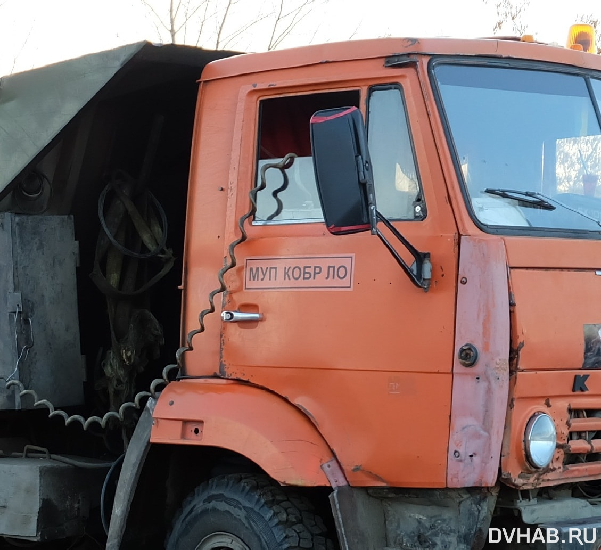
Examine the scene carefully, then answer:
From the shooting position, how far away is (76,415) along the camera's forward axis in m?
4.32

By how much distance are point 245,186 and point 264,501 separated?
53.6 inches

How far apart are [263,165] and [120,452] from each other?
2.01 m

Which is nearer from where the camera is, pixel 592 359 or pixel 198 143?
pixel 592 359

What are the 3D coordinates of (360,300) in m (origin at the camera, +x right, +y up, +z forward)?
(0.24, -0.10, 3.32)

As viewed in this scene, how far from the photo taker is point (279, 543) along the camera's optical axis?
3332 mm

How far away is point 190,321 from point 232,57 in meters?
1.25

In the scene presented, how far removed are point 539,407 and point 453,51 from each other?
4.79 feet

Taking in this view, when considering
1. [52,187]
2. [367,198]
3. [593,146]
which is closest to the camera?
[367,198]

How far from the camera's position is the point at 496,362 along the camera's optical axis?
9.98ft

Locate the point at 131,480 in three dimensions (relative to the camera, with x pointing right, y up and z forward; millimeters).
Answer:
(-759, -921, 3789)

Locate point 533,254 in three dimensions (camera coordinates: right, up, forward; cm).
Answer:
(88, 8, 319)

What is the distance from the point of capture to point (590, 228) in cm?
345

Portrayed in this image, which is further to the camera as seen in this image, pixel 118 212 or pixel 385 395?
pixel 118 212

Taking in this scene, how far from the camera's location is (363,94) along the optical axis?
11.5 ft

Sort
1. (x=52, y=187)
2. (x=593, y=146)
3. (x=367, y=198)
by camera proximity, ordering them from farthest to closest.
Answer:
1. (x=52, y=187)
2. (x=593, y=146)
3. (x=367, y=198)

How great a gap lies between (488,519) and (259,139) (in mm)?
1869

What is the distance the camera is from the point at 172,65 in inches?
164

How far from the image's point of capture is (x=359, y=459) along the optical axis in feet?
10.7

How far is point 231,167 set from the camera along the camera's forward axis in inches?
150

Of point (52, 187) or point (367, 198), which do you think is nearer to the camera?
point (367, 198)

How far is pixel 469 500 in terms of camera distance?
314cm

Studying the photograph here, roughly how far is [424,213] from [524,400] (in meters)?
0.80
